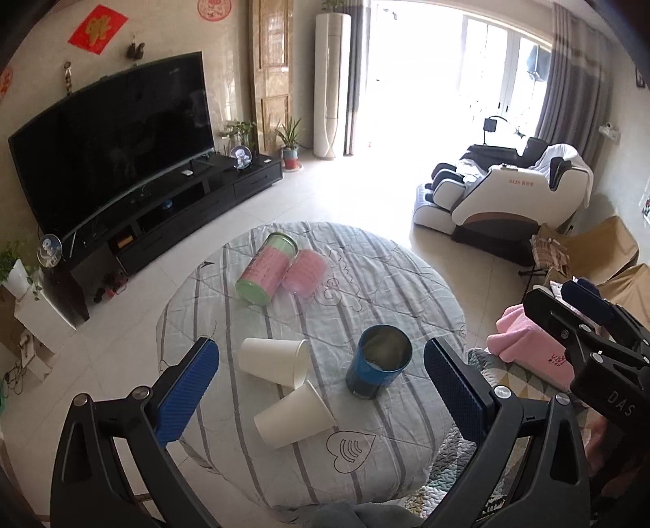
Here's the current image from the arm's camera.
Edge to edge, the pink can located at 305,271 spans 6.4cm.
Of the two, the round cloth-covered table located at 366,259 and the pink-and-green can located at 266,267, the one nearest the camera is the pink-and-green can.
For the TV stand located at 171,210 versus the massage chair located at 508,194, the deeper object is the TV stand.
